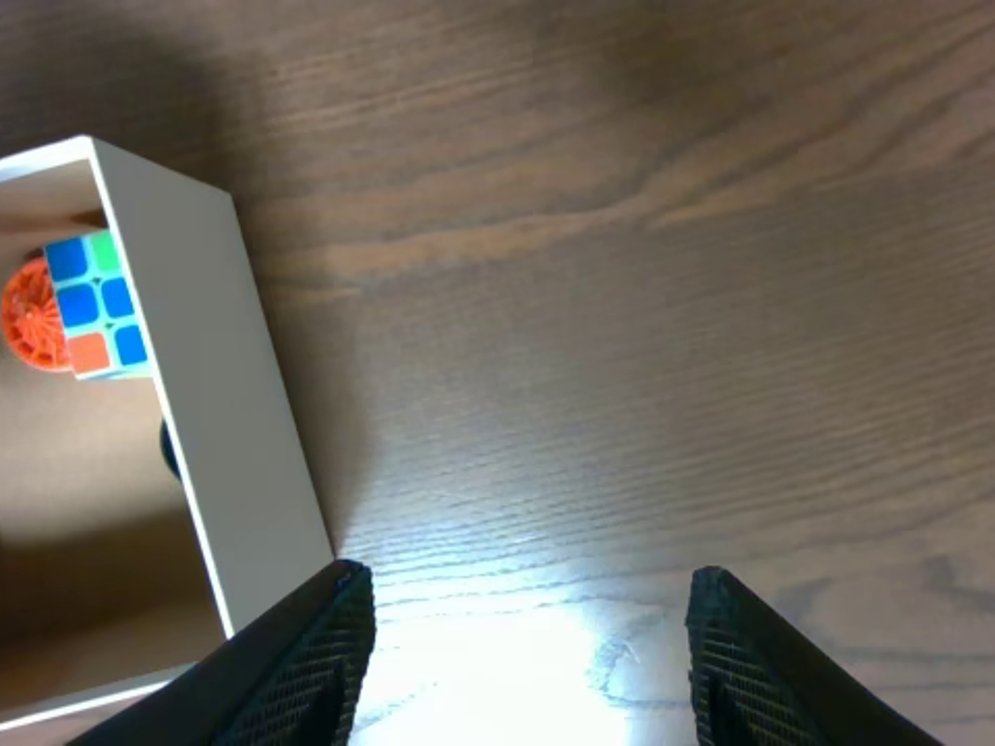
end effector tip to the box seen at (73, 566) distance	329 millimetres
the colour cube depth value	264 millimetres
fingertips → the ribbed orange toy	297 millimetres
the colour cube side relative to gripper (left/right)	left
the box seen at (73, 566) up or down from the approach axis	down
